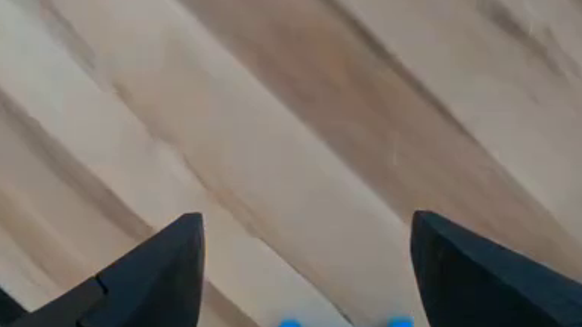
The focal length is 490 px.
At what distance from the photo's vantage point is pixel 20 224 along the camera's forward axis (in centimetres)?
24.0

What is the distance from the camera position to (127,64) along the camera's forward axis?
204 millimetres

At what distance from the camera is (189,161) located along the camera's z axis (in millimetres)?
214

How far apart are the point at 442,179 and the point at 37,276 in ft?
0.676

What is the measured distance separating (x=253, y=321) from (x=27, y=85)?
5.98 inches

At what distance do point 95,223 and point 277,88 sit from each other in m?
0.112

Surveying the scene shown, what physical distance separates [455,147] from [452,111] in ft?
0.048

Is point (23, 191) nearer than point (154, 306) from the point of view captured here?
No

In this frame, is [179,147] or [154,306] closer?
[154,306]

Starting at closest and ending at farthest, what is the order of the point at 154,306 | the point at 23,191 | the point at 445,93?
the point at 154,306 → the point at 445,93 → the point at 23,191

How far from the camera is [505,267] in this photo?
0.079 meters

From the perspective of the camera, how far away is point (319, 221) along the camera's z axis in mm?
214

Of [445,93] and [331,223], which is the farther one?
[331,223]

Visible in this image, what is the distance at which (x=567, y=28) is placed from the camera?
0.571 ft

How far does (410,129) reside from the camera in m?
0.194

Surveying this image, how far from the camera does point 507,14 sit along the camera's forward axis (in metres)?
0.175

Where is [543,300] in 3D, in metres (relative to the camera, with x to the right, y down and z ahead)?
(0.034, 0.018, 0.068)

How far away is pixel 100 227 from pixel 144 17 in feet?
0.339

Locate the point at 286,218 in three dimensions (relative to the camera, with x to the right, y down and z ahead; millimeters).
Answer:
(-2, 24, 216)

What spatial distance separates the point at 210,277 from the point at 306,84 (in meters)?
0.104

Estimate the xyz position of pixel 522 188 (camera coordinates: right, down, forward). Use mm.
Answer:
(90, 10, 195)

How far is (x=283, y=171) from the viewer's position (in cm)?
20.9

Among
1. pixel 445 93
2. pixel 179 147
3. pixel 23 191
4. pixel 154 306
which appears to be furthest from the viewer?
pixel 23 191
